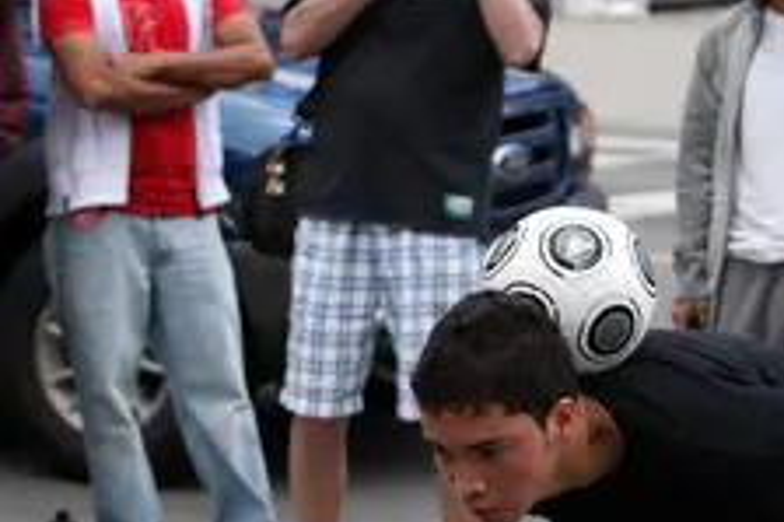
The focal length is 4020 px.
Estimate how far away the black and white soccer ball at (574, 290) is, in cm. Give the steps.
Edge pixels: (511, 226), (643, 342)
Physical size ≈ 23.8 cm
Apparent size = √((643 - 511)² + (342 - 226)²) = 176 px
Distance = focal length · physical size / apparent size = 4020 · 23.8 / 176 = 543.6 cm
